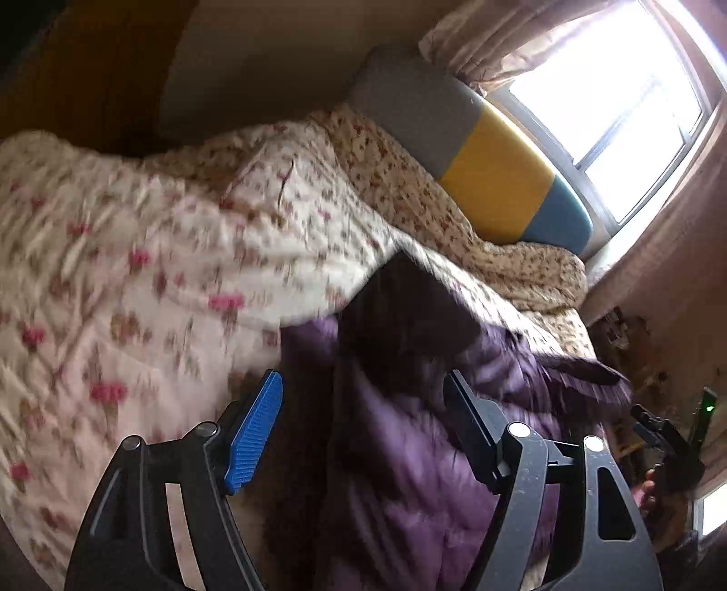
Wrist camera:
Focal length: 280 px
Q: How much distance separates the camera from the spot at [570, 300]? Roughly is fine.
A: around 0.95 m
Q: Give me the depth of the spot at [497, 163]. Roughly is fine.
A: around 0.75 m
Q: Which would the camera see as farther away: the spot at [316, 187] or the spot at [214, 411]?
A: the spot at [316, 187]
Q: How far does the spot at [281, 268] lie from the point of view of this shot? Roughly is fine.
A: around 0.26 m
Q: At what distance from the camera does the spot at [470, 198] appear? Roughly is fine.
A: around 0.81 m
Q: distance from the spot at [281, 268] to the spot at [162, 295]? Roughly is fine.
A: around 0.12 m
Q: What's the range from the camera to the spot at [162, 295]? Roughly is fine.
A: around 0.18 m
